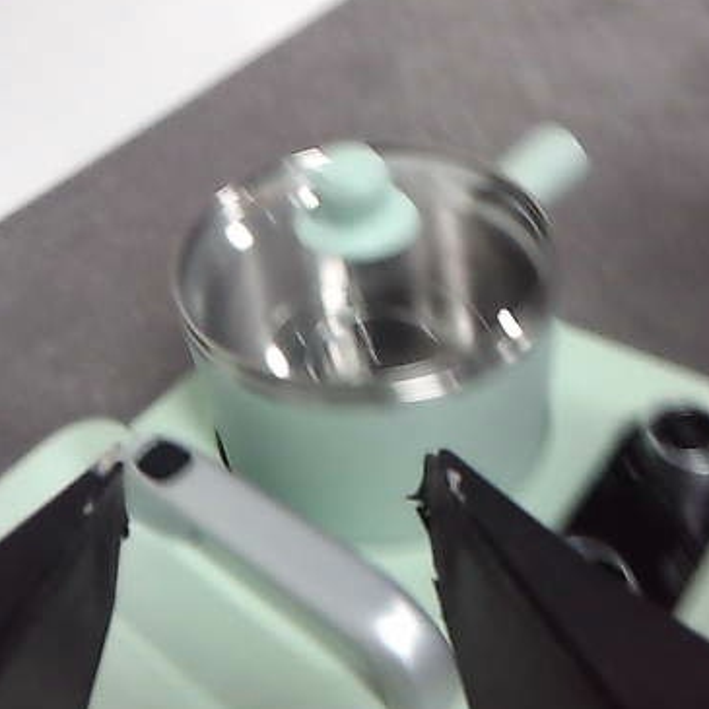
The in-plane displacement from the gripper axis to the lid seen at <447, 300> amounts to 8.2 cm right and 9.1 cm down.
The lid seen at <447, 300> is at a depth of 42.4 cm.
